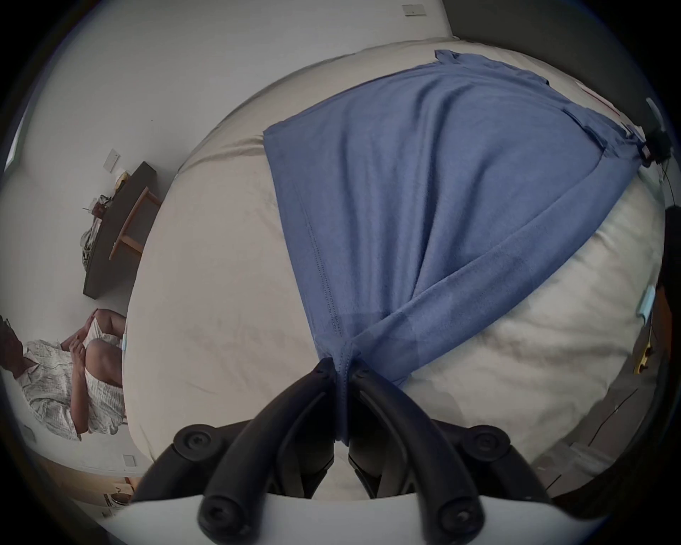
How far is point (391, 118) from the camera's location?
21.1 centimetres

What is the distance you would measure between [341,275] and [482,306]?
104 millimetres

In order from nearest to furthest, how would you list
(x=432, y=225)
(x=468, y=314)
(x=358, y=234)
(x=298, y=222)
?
(x=468, y=314) → (x=432, y=225) → (x=358, y=234) → (x=298, y=222)

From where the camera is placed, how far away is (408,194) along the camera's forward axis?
160 millimetres

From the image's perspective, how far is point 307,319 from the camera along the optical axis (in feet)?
0.522

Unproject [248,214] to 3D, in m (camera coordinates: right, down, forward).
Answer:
(-0.127, -0.081, 0.252)

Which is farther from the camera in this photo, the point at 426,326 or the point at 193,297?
the point at 193,297

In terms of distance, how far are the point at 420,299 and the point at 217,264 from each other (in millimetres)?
247

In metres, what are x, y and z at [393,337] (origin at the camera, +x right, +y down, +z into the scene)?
(0.033, 0.040, 0.120)

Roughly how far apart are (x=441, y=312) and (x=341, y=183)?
15.4 cm

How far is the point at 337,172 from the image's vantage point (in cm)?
20.4

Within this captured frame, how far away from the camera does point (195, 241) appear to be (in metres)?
0.299

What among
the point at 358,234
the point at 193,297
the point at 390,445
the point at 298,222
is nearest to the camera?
the point at 390,445

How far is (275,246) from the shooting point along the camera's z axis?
205mm

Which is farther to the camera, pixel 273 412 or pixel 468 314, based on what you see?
pixel 468 314

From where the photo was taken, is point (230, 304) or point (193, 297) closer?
point (230, 304)

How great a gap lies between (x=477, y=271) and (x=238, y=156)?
50.4 cm

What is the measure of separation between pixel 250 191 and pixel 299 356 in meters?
0.256

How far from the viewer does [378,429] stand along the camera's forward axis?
63mm

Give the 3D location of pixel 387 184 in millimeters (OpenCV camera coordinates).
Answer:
(44, -83, 173)

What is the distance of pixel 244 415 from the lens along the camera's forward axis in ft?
0.471

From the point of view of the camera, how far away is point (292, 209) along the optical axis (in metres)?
0.210

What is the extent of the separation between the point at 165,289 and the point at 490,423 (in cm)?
49.7
